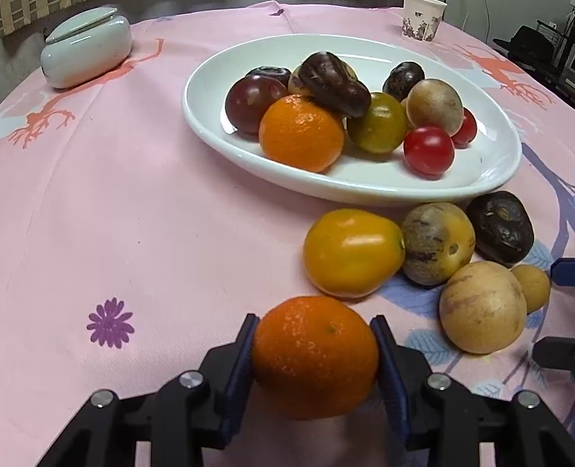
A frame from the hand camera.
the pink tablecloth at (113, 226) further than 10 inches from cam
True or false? False
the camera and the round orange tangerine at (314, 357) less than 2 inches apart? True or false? False
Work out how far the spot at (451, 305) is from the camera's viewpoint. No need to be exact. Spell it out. Four inches
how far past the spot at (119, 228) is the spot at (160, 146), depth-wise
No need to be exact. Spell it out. Two inches
